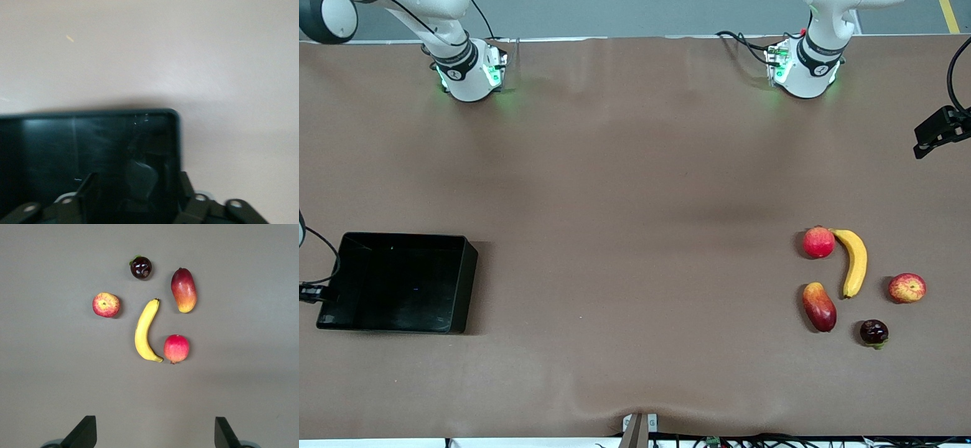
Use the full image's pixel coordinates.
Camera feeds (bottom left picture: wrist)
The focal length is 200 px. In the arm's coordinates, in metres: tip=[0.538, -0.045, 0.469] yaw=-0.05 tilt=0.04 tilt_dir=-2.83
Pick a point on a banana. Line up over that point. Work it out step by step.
Banana: pixel (144, 330)
Going straight down, the gripper lands at: (170, 357)
Error right in the image ≈ -0.075 m
Error up in the image ≈ 0.078 m
Image right, in the arm's axes = (cos(yaw), sin(yaw)) = (cos(-0.05), sin(-0.05)) = (0.999, -0.050)
Image up, in the arm's axes = (-sin(yaw), cos(yaw)) = (0.050, 0.999)
Move = error right · image right + error up · image up = -0.075 · (0.999, -0.050) + 0.078 · (0.050, 0.999) = (-0.071, 0.082) m
Target = tip + move = (0.538, -0.045) + (-0.071, 0.082) = (0.467, 0.037) m
Length of the move = √((-0.071)² + 0.082²) = 0.108 m
Already lined up (within 0.02 m)? 0.108 ≥ 0.02, so no
